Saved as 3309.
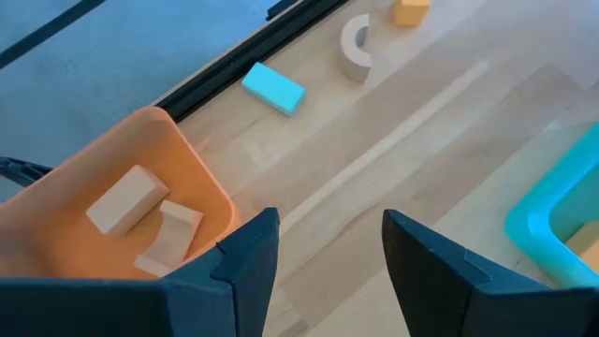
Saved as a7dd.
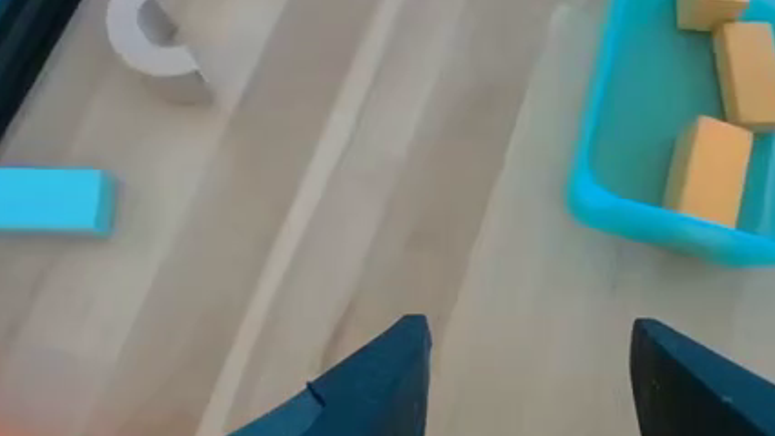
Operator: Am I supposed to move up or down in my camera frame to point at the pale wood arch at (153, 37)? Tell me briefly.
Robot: That's a move up.
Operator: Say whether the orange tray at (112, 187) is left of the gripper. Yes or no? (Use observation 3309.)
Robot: yes
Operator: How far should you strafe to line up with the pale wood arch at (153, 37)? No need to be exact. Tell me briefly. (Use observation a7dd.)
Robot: I'd say 176 millimeters to the left.
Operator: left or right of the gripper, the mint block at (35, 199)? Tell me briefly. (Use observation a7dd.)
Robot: Left, judging by the image.
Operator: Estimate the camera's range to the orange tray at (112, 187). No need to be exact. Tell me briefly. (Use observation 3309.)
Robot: Around 271 millimeters.
